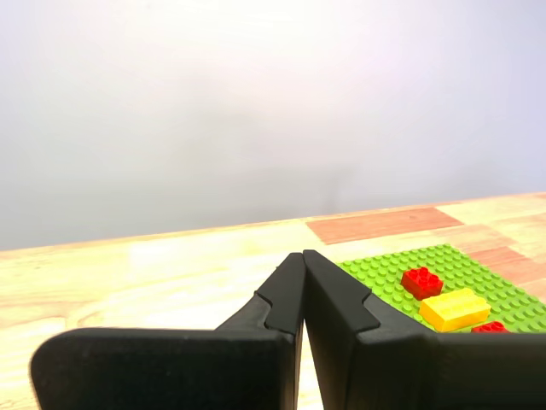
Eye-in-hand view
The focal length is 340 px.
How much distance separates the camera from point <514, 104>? 130.7 centimeters
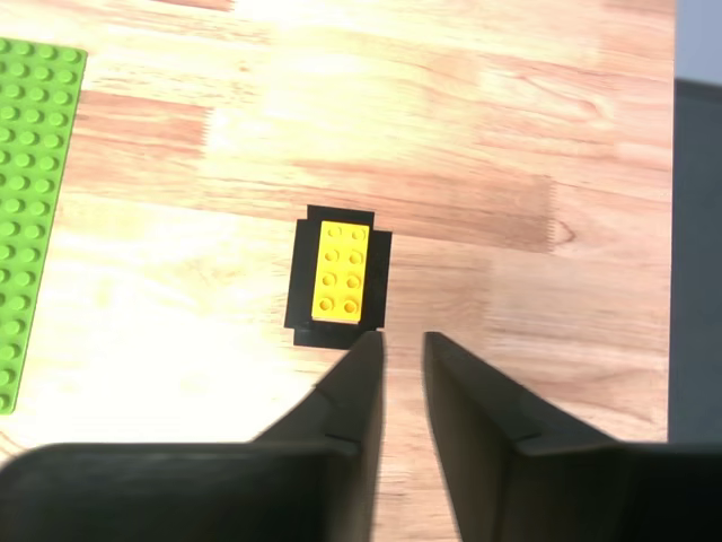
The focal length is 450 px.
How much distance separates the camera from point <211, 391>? 30.6 centimeters
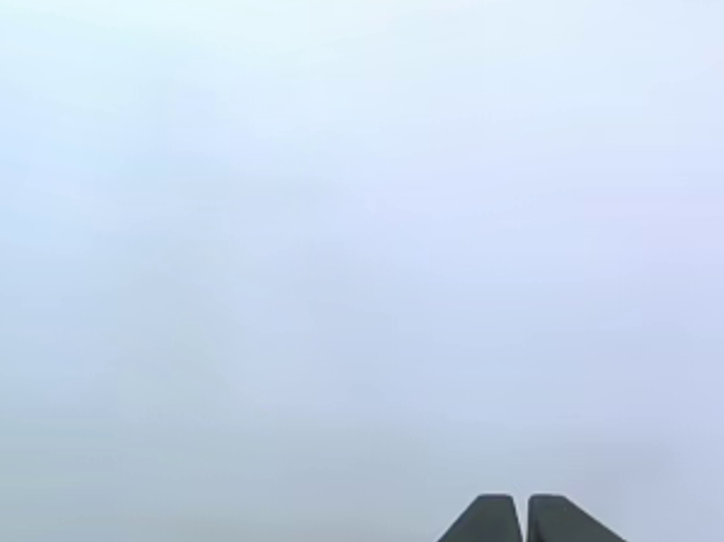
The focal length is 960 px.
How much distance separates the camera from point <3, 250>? 111.2 centimeters
